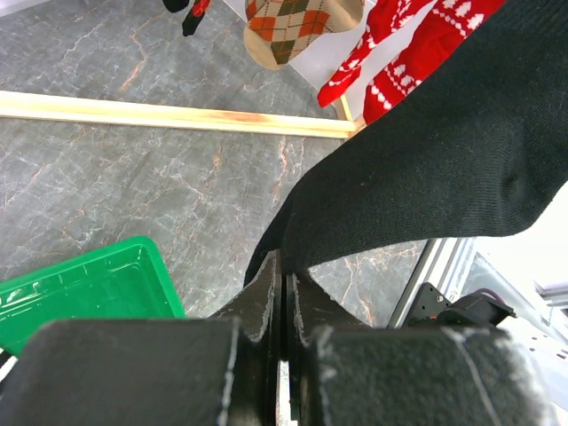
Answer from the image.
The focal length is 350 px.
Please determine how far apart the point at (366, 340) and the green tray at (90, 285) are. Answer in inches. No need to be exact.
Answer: 17 inches
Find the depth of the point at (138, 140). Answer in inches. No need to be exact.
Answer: 19 inches
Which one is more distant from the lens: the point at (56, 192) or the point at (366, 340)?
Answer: the point at (56, 192)
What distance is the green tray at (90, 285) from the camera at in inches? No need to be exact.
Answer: 15 inches
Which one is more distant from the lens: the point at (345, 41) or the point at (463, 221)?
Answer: the point at (345, 41)
